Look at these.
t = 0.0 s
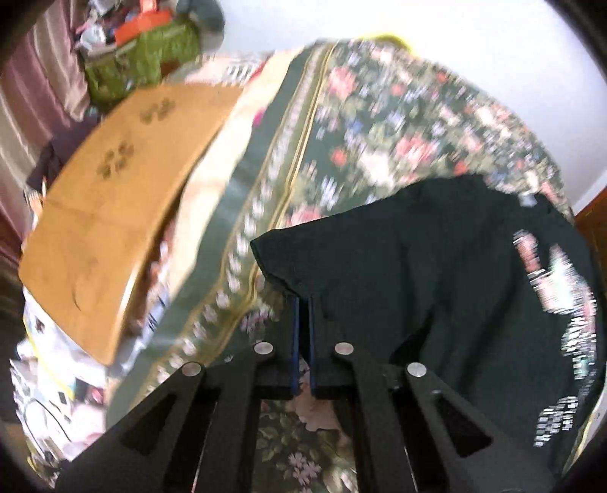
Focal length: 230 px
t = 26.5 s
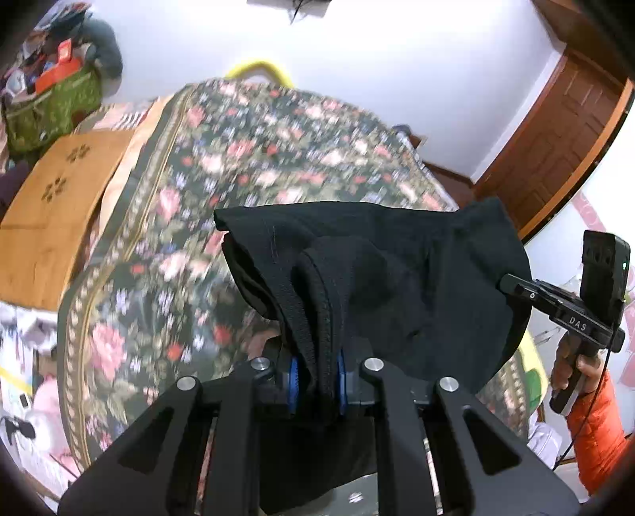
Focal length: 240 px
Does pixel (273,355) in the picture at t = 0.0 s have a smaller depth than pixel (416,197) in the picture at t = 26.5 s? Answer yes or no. Yes.
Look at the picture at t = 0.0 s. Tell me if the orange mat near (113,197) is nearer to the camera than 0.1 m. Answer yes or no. No.
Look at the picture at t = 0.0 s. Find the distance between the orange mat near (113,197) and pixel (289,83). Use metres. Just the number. 0.311
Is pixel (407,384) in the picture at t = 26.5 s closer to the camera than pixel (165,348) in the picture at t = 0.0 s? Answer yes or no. Yes.
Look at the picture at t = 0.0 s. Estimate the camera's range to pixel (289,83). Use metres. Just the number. 0.297
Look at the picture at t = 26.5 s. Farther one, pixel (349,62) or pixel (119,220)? pixel (349,62)
